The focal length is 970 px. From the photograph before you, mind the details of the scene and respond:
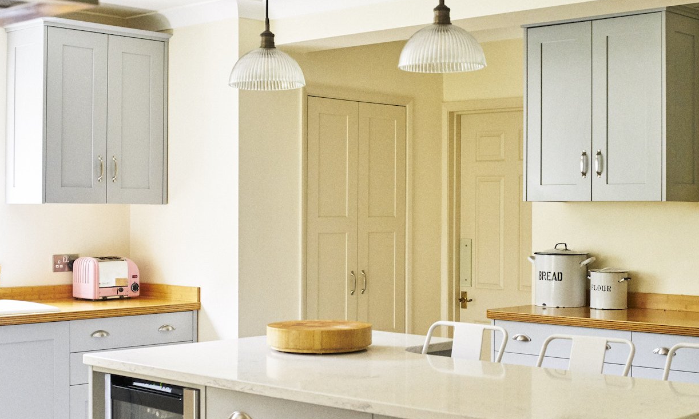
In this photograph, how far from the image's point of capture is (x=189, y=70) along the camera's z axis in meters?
5.51

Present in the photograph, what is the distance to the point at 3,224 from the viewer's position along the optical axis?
539 centimetres

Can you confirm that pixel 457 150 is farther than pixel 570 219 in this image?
Yes

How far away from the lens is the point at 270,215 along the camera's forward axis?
17.9 feet

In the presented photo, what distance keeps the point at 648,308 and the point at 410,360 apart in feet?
6.75

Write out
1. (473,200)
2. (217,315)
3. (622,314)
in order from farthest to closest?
(473,200)
(217,315)
(622,314)

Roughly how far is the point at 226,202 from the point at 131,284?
763 mm

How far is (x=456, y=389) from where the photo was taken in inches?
105

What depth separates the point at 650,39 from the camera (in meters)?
4.47

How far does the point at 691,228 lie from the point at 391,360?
219 cm

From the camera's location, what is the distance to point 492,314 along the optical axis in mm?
4787

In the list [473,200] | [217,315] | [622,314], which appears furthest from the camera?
[473,200]

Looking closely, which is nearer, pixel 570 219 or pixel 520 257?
pixel 570 219

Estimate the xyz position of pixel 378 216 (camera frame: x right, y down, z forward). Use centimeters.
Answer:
(19, 5, 626)

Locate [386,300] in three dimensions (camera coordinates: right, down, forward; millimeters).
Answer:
(241, 591, 6293)

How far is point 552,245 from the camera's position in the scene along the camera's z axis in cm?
520

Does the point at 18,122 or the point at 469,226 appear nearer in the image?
the point at 18,122

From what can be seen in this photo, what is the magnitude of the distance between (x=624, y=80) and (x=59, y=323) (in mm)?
3002

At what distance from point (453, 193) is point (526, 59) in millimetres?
1739

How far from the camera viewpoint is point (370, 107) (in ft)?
20.2

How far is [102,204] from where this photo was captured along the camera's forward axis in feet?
18.3

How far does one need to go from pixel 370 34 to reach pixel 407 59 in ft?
6.51

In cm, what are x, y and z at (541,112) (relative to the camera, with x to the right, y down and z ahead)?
(98, -49, 488)
